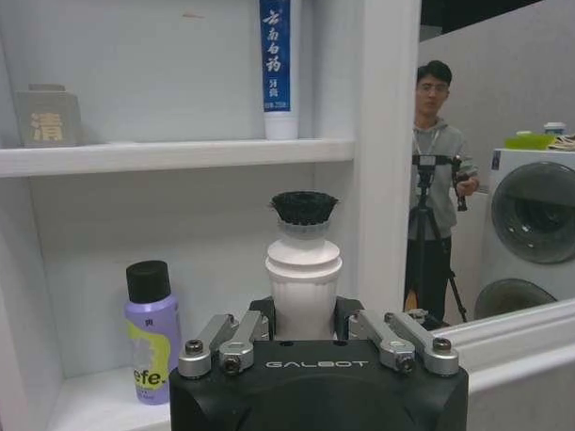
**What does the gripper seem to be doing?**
Picking up or placing a white container

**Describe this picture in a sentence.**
A black gripper labelled GALBOT holds a white container with a black bristly top in front of white shelves with toiletries, while a mirror on the right reflects a person standing by a tripod.

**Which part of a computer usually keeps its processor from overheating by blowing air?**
The cooling fan

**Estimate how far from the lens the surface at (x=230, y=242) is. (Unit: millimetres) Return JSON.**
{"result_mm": 391}

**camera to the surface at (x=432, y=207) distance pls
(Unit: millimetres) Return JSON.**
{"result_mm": 2035}

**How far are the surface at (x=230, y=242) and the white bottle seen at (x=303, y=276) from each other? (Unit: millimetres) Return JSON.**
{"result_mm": 213}

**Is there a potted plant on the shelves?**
No, there isn't.

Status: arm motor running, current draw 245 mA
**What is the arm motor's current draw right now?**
245 mA

